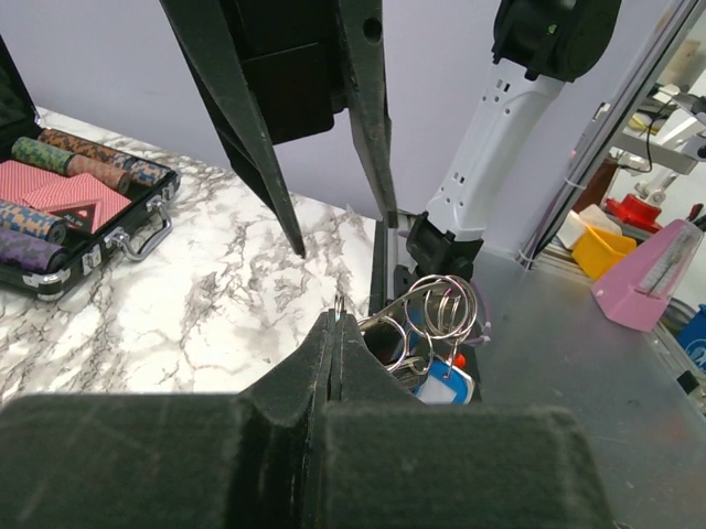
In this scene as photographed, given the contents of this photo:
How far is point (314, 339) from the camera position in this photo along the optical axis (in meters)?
0.12

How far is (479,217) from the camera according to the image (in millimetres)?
504

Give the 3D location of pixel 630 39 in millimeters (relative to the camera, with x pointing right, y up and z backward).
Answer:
(431, 362, -671)

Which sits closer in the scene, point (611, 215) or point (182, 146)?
point (182, 146)

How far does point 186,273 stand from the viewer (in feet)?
1.74

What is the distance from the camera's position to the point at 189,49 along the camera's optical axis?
0.17 meters

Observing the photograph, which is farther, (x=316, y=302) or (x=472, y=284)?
(x=472, y=284)

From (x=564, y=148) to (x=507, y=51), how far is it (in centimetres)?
41.3

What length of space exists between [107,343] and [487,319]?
50.5 cm

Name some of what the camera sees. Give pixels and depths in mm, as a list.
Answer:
- poker chips (83, 165): 568 mm

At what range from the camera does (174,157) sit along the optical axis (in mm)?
764

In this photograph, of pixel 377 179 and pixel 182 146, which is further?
pixel 182 146

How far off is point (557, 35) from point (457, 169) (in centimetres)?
16.0

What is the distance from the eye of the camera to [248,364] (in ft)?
1.48

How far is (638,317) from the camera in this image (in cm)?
79.3

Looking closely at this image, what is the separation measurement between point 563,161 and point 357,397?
82.8cm

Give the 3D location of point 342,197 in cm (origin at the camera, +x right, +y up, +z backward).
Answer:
(-2.7, 14.3, -85.8)

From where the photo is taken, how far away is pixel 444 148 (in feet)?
2.61
